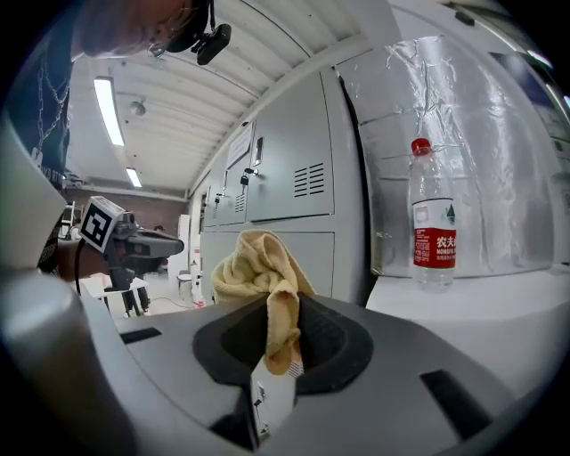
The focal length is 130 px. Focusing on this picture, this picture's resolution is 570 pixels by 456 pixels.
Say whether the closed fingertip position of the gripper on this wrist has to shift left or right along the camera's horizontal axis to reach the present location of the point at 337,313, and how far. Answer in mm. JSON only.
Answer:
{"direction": "right", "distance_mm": 37}

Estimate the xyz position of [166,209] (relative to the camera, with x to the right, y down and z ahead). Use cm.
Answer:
(-419.6, -61.1, 375.7)

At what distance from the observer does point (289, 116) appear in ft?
1.018

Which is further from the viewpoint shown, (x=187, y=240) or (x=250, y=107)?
(x=187, y=240)

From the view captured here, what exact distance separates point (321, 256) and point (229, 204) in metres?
0.452

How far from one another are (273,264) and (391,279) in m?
0.228

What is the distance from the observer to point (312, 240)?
9.64 inches

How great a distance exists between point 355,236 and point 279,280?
0.159m

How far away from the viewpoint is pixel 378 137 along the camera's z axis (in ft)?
0.741

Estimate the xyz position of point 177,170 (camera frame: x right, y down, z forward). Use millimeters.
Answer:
(-2778, -1453, 2740)

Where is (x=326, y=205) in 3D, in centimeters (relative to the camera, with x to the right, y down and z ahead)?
(7.1, -3.9, 22.9)

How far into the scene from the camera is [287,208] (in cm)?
29.0

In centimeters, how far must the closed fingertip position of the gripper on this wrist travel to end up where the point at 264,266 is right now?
2.3

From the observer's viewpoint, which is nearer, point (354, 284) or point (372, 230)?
point (354, 284)

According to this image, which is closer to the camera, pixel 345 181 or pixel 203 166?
pixel 345 181

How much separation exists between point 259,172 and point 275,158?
0.067 m

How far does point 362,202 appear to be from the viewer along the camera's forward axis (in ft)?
0.775

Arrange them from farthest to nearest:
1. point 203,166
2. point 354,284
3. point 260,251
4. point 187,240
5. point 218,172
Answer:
1. point 187,240
2. point 203,166
3. point 218,172
4. point 354,284
5. point 260,251

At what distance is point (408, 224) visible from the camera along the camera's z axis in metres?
0.190

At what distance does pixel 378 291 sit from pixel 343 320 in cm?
15.2

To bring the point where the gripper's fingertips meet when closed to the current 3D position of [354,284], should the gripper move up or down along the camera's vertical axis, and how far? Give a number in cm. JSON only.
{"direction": "down", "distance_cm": 4.3}

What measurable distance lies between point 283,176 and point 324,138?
123 millimetres

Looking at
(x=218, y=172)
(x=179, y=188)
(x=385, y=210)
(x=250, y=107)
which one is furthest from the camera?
(x=179, y=188)

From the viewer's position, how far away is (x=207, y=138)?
6.048 ft

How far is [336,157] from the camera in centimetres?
22.0

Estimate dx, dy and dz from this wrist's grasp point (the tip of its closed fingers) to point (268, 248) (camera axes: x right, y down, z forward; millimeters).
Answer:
(-7, -36, 2)

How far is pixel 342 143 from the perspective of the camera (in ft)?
0.696
